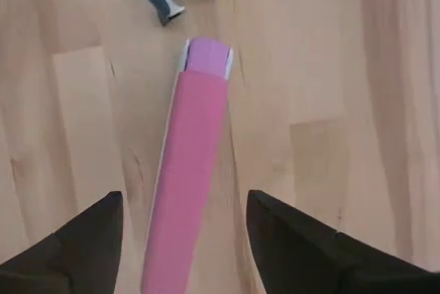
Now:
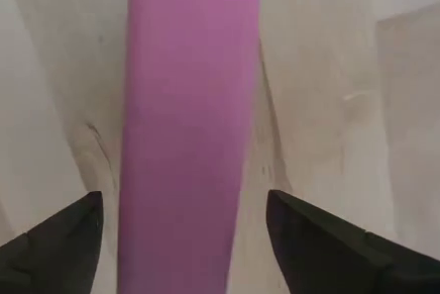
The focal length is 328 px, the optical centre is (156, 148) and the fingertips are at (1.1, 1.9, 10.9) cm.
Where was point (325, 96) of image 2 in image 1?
[262, 159]
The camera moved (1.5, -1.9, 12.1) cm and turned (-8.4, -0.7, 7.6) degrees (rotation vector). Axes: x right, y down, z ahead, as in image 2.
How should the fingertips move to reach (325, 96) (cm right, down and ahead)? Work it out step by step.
In image 1: (262, 159)
Lens distortion: small
Without the rotation = (262, 159) rotated by (8.4, 0.7, -7.6) degrees = (265, 96)
Parallax in x = 265 - 325 = -60 px
Pixels from centre = 265 - 156 = 109 px
Depth = (focal length · move right - pixels from centre · move ahead) / parallax = (328 · 1.5 - 109 · 12.1) / (-60) = (492 - 1318.9) / (-60) = -826.9 / (-60) = 13.8 cm
Right of the camera = (x - centre x) · depth / focal length = (325 - 156) · 13.8 / 328 = 7.1 cm
Down from the camera = (y - centre y) · depth / focal length = (96 - 148) · 13.8 / 328 = -2.2 cm
From the fingertips = (right, down, depth) - fingertips = (7.1, -2.2, 13.8) - (1.1, 1.9, 10.9) = (6.0, -4.1, 2.9) cm
If I closed now, would that point be between the fingertips? no
